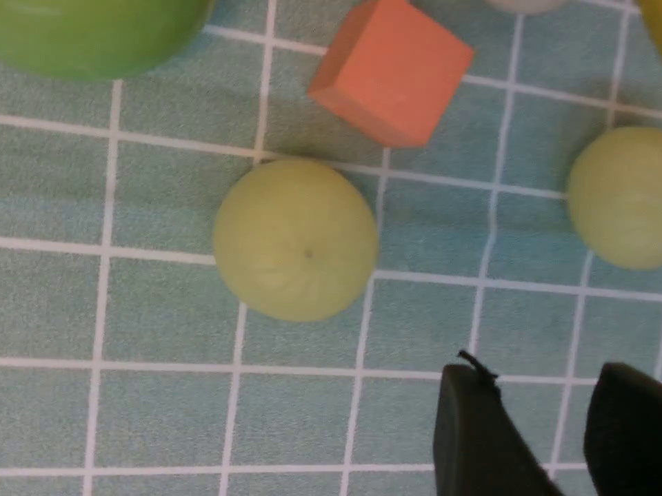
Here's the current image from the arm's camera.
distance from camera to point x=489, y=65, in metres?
0.244
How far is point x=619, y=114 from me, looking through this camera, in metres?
0.265
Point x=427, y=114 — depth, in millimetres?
199
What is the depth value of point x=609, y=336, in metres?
0.277
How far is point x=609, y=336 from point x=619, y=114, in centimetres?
9.4
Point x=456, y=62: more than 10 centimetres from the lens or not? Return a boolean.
True
